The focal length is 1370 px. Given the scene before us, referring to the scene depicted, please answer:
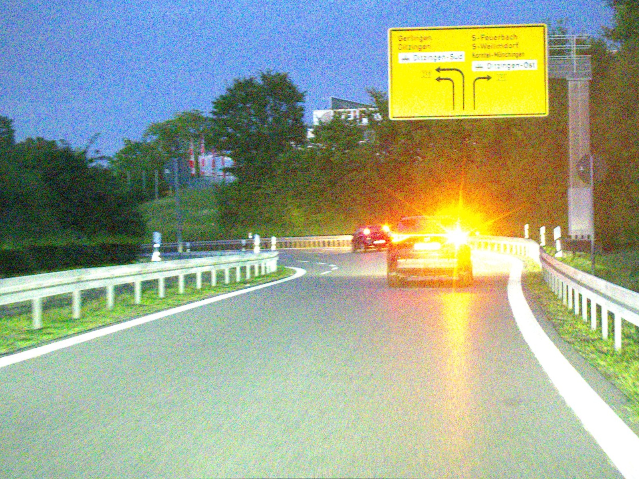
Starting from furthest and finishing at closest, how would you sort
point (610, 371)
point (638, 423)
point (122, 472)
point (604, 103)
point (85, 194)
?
point (604, 103), point (85, 194), point (610, 371), point (638, 423), point (122, 472)

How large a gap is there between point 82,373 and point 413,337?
506 cm

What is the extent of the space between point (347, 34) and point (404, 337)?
36.7m

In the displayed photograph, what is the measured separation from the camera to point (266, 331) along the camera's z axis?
58.7ft

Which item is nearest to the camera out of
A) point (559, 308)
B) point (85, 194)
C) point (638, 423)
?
point (638, 423)

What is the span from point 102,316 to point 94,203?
18615mm

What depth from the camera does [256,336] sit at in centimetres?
1725

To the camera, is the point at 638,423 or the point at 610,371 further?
the point at 610,371

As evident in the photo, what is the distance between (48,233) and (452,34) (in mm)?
23847

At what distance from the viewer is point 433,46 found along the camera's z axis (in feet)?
172

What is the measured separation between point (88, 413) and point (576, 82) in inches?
2138

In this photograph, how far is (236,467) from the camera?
319 inches

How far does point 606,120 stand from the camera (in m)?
51.9

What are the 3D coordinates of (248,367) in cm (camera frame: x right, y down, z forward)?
(-70, 125, 1351)

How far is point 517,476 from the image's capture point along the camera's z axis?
7900 millimetres

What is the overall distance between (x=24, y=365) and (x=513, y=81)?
40.3 metres

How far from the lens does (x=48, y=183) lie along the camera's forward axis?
107 feet

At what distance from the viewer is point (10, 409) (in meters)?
10.7

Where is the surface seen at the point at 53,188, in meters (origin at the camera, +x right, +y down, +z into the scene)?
(-6.37, -1.21, 32.72)

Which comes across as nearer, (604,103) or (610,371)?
(610,371)

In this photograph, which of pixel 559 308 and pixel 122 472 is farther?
pixel 559 308

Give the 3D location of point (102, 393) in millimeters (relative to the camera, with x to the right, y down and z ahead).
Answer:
(-1835, 1295, 11546)

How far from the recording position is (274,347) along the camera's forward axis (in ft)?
51.0
